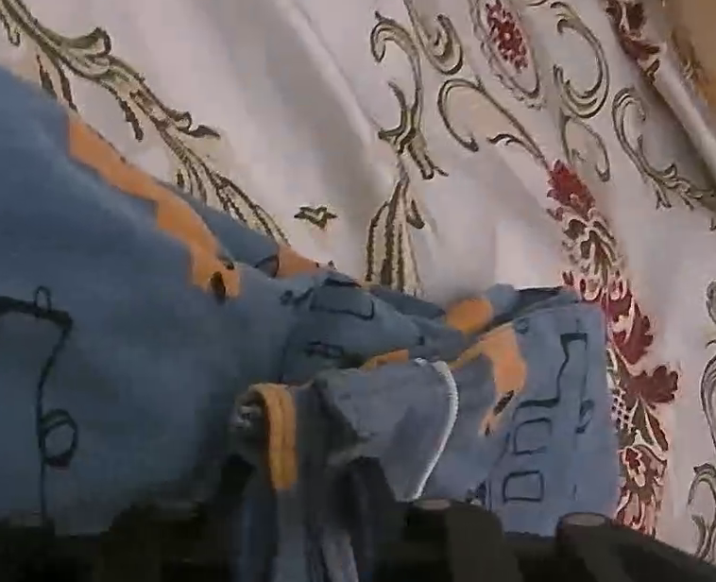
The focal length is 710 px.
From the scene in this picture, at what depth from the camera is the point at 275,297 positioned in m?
0.160

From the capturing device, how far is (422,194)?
255 millimetres

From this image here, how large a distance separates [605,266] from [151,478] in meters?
0.273

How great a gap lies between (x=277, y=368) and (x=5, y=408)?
64 mm

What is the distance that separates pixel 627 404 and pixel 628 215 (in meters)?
0.125

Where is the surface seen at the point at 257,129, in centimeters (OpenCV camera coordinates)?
(-2.9, -4.7, 19.7)

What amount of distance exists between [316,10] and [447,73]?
3.38 inches

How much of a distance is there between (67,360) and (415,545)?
0.235 feet

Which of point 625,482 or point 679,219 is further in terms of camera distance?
point 679,219

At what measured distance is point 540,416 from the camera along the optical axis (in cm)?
20.1

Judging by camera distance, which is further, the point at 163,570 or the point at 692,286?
the point at 692,286

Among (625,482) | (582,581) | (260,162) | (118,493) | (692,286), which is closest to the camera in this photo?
(582,581)

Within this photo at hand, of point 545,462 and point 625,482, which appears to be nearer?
point 545,462

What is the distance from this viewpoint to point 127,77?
0.170m

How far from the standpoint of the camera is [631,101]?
41.4 cm

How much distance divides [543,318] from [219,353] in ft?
0.324

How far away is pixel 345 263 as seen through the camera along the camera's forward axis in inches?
7.93

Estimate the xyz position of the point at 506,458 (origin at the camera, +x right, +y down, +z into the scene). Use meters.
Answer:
(0.043, 0.047, 0.193)

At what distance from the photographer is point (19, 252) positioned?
4.68 inches

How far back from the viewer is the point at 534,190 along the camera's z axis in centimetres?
32.4

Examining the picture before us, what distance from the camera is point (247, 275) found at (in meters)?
0.156

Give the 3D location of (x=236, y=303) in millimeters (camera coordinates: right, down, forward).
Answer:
(-26, 3, 150)

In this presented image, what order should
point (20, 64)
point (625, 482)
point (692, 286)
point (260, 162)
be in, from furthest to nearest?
point (692, 286) → point (625, 482) → point (260, 162) → point (20, 64)
